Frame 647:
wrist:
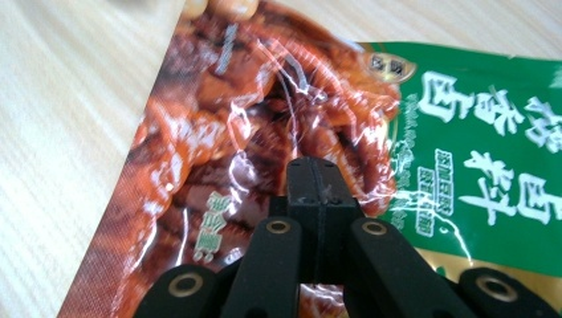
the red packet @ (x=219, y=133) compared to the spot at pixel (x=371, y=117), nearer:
the red packet @ (x=219, y=133)
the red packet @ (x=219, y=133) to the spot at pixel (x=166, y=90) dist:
4.3 cm
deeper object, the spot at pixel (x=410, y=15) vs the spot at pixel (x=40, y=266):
the spot at pixel (x=410, y=15)
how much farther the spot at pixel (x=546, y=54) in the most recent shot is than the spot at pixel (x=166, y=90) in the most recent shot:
5.1 cm
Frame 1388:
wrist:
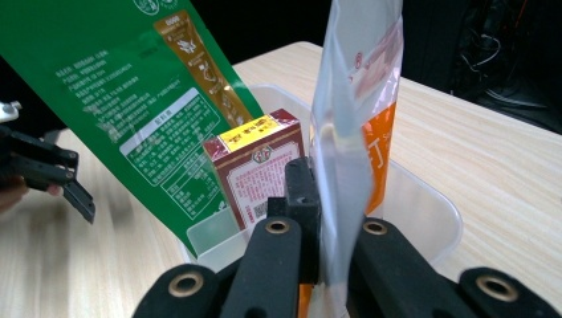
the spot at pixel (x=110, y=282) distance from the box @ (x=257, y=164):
19.2 cm
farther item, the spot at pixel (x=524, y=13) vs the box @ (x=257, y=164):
the spot at pixel (x=524, y=13)
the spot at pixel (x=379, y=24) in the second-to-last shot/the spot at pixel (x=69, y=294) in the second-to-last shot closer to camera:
the spot at pixel (x=69, y=294) in the second-to-last shot
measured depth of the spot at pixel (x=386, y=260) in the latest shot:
6.0 cm
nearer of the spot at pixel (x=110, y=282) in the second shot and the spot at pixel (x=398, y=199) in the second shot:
the spot at pixel (x=398, y=199) in the second shot
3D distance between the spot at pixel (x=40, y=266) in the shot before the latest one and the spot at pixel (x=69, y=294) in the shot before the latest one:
1.4 cm
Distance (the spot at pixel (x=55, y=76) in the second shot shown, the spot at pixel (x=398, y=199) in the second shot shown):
23.0 cm
